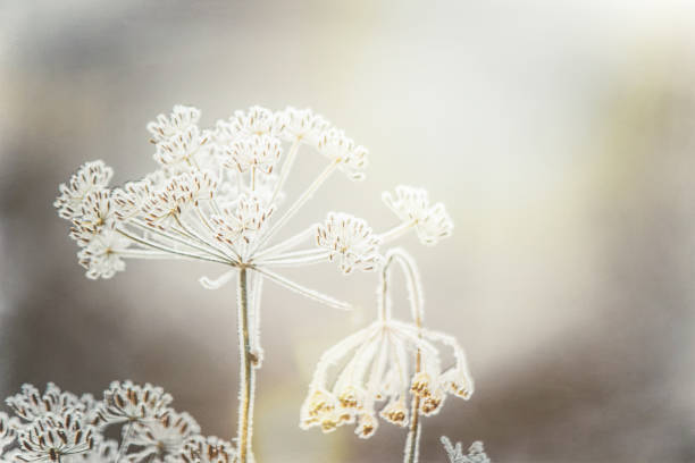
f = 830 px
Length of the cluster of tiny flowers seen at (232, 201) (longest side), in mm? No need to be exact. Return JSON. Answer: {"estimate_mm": 77}
